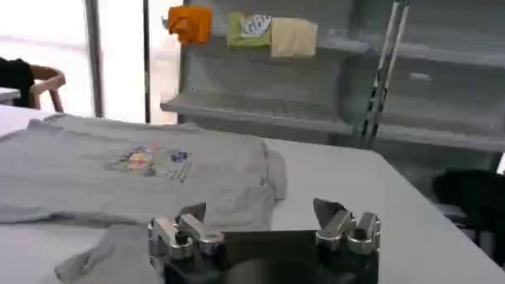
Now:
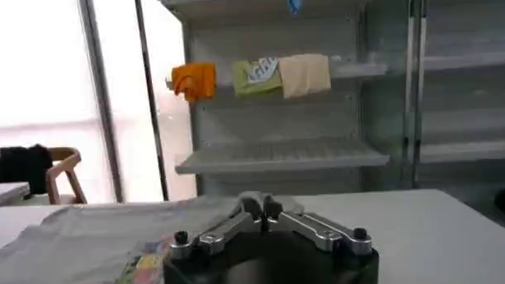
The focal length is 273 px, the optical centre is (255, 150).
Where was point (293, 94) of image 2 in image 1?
[280, 55]
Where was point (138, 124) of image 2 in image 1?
[127, 57]
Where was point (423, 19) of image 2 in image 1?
[405, 8]
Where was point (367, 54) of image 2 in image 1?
[357, 32]
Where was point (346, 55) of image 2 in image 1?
[338, 29]
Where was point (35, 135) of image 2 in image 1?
[17, 49]
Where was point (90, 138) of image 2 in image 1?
[77, 63]
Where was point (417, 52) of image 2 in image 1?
[394, 37]
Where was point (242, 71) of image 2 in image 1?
[236, 23]
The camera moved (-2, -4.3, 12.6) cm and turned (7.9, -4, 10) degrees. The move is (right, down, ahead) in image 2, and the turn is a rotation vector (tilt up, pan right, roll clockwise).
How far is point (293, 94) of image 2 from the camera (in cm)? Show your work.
Same point in image 1: (280, 55)
Lens distortion: small
With the camera's turn undone = (280, 55) rotated by (-7.9, 4, -10) degrees = (285, 90)
Disparity in x = 285 - 293 = -8 px, too small to triangulate
Depth by eye ≈ 107.3 cm
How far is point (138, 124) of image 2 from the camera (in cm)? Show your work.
Same point in image 1: (127, 57)
Lens distortion: small
With the camera's turn undone = (127, 57) rotated by (-7.9, 4, -10) degrees = (143, 120)
Disparity in x = 143 - 138 = 5 px, too small to triangulate
Depth by eye ≈ 181.9 cm
